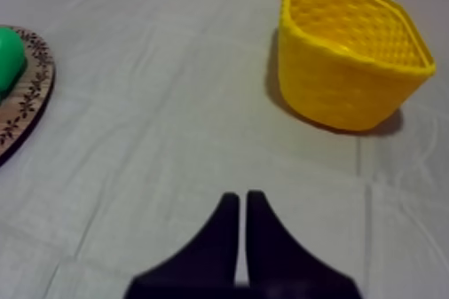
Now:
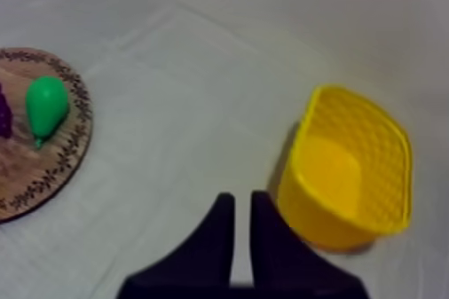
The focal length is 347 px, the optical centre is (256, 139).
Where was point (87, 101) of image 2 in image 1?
[46, 50]
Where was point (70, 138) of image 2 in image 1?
[31, 85]
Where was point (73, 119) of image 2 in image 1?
[32, 68]
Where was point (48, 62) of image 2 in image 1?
hidden
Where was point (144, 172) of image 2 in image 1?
[120, 97]
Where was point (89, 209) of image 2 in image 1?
[61, 148]
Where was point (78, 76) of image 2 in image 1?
[34, 34]
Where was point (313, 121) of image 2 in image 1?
[294, 17]
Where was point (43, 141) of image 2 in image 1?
[1, 98]
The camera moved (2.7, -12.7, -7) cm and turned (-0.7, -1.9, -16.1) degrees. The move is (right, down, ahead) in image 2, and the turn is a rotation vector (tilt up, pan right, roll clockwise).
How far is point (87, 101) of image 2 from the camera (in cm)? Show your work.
Match in image 1: (46, 50)
Lens distortion: too large to triangulate
Estimated depth ≈ 43.4 cm
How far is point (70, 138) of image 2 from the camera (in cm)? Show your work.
Match in image 1: (31, 85)
Lens distortion: too large to triangulate
Estimated depth ≈ 39.6 cm
